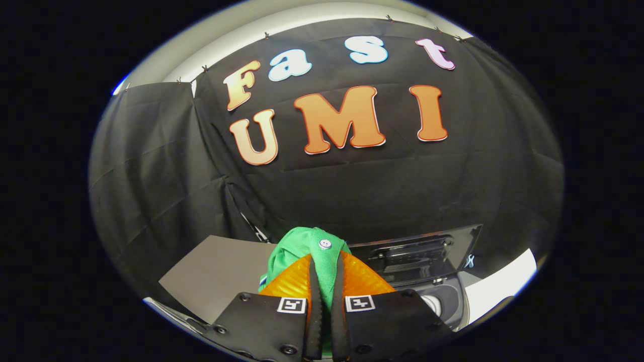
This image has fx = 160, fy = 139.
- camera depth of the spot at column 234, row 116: 78.7 centimetres
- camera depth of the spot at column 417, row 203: 72.8 centimetres
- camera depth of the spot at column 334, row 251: 13.5 centimetres
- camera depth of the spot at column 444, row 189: 65.9 centimetres
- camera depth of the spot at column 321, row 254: 12.7 centimetres
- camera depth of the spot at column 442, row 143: 58.1 centimetres
